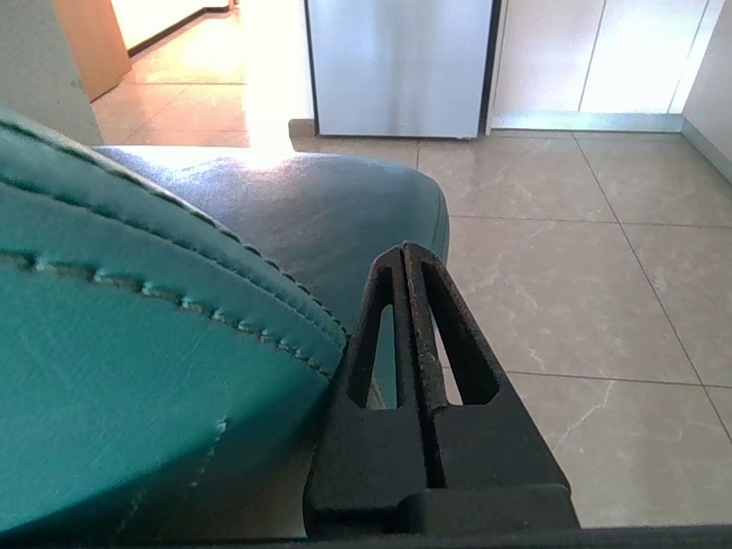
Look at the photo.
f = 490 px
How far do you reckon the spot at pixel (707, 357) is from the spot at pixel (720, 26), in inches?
About 51.6 inches.
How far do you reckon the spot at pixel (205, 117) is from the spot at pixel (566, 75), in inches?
About 62.5 inches.
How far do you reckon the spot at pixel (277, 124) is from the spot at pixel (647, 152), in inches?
About 60.4 inches.
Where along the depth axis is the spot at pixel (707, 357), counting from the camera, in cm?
It's about 108.5 centimeters away.
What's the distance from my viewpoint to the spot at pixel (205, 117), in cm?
232.0 centimeters or so.
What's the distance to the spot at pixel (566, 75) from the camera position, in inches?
It's about 72.3 inches away.
